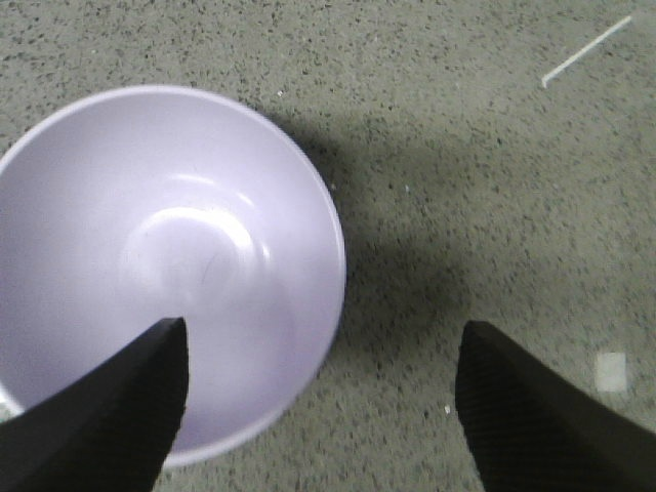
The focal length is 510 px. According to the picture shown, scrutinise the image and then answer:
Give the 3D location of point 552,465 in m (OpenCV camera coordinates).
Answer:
(0.035, 0.036, 0.078)

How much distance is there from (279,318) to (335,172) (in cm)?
8.4

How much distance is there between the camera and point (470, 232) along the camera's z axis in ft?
0.892

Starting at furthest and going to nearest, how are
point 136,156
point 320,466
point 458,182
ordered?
point 458,182 → point 320,466 → point 136,156

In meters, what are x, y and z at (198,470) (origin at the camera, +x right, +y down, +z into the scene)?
(-0.058, 0.111, 0.237)

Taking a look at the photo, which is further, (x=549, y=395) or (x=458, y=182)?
(x=458, y=182)

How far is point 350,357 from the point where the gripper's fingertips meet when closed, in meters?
0.138

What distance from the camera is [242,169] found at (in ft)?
0.753

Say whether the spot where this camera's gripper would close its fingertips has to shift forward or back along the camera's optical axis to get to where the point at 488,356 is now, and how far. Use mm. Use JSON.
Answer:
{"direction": "back", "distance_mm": 18}

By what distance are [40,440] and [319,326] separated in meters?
0.137

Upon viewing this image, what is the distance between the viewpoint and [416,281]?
0.264 metres

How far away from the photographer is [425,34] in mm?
280

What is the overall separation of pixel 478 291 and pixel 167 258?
0.521 ft

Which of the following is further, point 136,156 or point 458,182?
point 458,182

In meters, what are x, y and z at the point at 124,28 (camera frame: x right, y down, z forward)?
(-0.098, -0.100, 0.252)

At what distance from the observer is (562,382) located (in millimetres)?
90

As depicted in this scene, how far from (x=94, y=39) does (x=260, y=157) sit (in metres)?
0.109

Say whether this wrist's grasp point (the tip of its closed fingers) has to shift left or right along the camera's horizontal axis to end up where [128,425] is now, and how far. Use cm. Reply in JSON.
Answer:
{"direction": "left", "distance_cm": 3.3}

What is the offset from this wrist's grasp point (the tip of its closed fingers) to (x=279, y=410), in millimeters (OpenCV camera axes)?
(-17, 36, 67)

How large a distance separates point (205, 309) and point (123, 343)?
3.7 centimetres

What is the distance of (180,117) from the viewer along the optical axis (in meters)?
0.210

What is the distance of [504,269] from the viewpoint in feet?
0.895

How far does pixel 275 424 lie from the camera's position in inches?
9.65

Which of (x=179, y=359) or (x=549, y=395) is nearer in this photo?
(x=549, y=395)

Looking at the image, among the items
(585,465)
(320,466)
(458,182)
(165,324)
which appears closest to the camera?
(585,465)

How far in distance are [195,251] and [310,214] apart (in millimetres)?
61

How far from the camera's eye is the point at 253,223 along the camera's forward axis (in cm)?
23.8
